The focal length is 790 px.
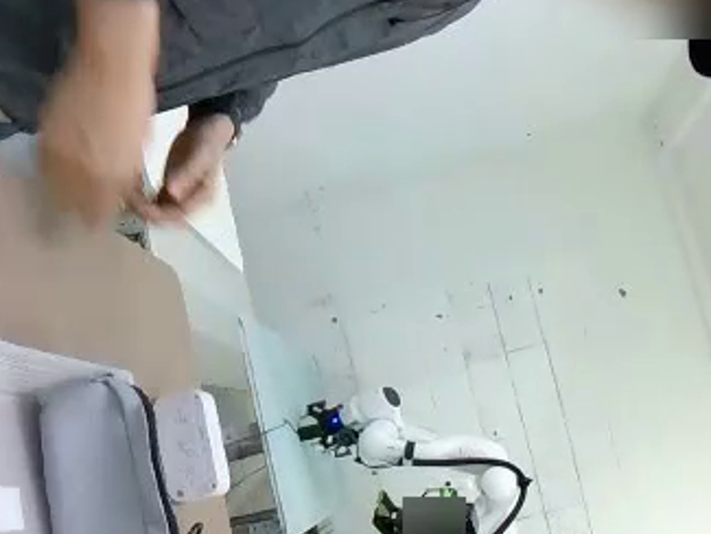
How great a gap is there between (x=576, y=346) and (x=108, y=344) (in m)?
3.060

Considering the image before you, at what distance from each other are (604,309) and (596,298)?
0.218ft

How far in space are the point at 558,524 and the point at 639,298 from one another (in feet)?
3.673

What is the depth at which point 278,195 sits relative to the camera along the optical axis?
3.850m

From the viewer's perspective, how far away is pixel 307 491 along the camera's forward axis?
2.217 m

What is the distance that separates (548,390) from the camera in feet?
11.773

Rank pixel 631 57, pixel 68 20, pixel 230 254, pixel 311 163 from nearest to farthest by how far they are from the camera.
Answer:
pixel 68 20
pixel 230 254
pixel 631 57
pixel 311 163

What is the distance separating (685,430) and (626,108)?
5.030 feet

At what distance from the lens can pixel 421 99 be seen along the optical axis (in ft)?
10.774

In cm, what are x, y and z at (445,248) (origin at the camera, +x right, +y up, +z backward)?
(43.1, 9.2, -379.2)

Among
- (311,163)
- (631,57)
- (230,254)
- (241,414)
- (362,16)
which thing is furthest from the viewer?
(311,163)

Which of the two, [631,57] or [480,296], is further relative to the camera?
[480,296]

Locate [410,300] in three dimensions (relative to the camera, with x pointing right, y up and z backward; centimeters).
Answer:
(26.1, -15.9, -376.0)

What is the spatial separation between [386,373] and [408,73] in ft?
4.625

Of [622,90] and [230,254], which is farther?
[622,90]

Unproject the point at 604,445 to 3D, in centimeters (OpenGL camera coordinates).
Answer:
(116.7, -80.5, -349.4)

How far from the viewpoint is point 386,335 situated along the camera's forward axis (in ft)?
12.285

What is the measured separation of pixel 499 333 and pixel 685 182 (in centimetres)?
114.1

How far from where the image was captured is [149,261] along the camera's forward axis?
3.590 feet

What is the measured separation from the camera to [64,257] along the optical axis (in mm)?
809

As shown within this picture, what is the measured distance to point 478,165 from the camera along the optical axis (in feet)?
12.645

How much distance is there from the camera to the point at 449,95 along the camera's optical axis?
330.7cm

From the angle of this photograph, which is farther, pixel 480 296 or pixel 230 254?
pixel 480 296
